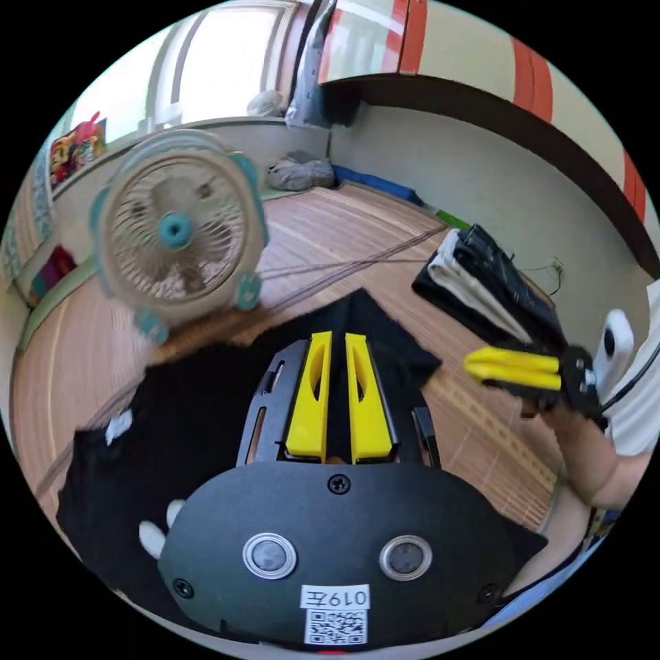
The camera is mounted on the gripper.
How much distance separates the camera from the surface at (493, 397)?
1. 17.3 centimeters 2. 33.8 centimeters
2.
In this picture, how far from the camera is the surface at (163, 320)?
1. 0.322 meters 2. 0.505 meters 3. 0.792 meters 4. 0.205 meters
1.
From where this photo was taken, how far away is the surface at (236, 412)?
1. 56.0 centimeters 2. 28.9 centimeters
2.
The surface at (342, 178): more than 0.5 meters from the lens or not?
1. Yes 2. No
1.
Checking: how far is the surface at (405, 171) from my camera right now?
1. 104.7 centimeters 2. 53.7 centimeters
1.
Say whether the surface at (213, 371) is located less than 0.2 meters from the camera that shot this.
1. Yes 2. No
2.
